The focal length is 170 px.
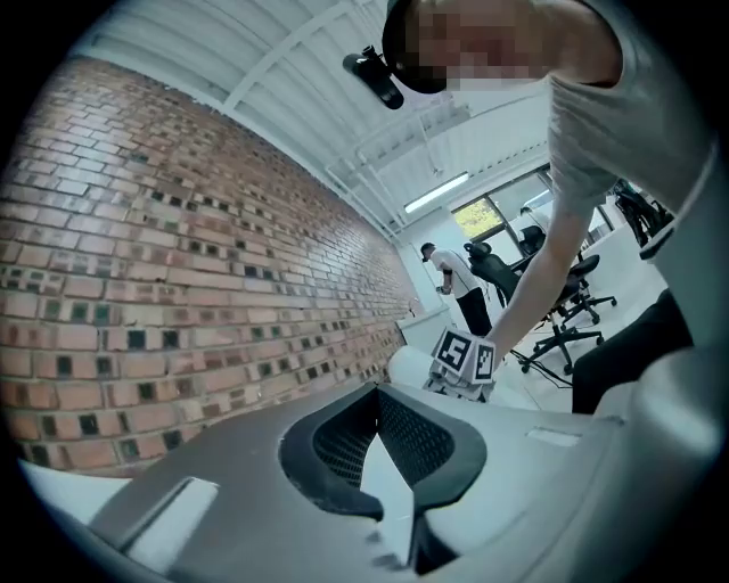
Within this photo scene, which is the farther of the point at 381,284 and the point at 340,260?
the point at 381,284

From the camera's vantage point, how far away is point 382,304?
157.0 cm

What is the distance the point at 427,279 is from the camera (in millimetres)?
3248

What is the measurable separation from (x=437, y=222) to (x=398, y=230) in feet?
2.87

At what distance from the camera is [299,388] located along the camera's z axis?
1.785 feet

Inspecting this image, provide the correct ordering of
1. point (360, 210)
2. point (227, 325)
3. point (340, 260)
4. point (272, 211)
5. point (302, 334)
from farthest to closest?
1. point (360, 210)
2. point (340, 260)
3. point (272, 211)
4. point (302, 334)
5. point (227, 325)

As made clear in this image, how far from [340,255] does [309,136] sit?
5.501 ft

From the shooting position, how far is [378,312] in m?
1.42

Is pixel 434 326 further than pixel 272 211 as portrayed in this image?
Yes

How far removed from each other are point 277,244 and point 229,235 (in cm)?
24.5

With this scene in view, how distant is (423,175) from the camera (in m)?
2.54

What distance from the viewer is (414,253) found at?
11.443ft

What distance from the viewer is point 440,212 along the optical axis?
3.33 m

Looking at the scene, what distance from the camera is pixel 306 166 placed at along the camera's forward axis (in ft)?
5.10

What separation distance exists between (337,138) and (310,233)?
65.57 inches

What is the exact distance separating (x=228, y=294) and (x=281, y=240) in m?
0.43

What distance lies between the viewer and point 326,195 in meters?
1.68

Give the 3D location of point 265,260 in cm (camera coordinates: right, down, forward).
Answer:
(-43.5, -13.3, 68.1)

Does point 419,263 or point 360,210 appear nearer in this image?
point 360,210

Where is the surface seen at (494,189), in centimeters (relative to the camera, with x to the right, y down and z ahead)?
(272.9, -214.9, 282.5)

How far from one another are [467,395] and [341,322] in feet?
2.54

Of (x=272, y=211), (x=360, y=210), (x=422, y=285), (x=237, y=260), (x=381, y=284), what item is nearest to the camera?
(x=237, y=260)

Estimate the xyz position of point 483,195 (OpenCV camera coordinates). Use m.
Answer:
(2.508, -2.044, 2.974)
